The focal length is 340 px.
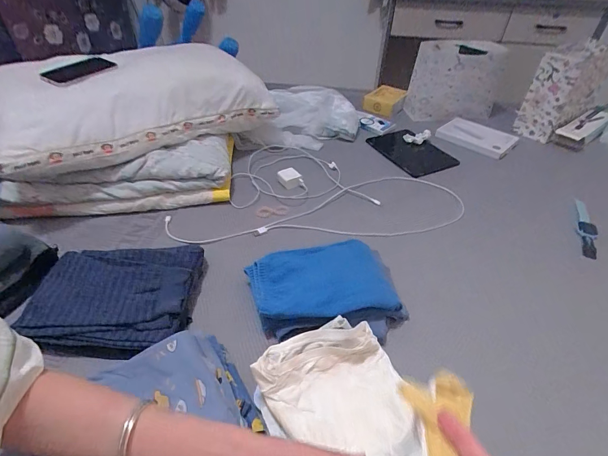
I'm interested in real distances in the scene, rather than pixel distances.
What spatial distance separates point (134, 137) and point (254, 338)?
1.772ft

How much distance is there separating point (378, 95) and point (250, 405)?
1.177 meters

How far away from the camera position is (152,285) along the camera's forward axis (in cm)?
58.8

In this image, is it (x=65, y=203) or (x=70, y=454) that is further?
(x=65, y=203)

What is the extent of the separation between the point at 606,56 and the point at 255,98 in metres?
1.146

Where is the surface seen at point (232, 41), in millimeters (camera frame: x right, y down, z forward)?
(-289, -754, 1362)

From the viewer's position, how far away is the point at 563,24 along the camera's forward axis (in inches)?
58.33

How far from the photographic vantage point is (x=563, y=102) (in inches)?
41.67

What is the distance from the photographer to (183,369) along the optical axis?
46.2 centimetres

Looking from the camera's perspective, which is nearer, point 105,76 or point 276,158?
point 105,76

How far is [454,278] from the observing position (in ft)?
2.639

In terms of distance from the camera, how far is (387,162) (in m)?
1.148

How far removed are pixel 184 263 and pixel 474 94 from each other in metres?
1.051

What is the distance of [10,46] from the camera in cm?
137.9

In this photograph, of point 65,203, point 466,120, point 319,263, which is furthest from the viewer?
point 466,120

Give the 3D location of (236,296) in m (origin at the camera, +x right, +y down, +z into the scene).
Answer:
(-0.158, 0.162, 0.788)

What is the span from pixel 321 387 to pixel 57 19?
2.167 meters

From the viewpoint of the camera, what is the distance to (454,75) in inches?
42.98

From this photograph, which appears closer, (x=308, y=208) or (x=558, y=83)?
(x=308, y=208)

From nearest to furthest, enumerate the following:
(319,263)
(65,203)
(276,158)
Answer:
(319,263)
(65,203)
(276,158)

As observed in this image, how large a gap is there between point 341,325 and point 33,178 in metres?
0.752

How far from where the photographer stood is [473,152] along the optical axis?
1.057m

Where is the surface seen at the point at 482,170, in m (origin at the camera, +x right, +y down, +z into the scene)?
(0.540, -0.175, 1.020)
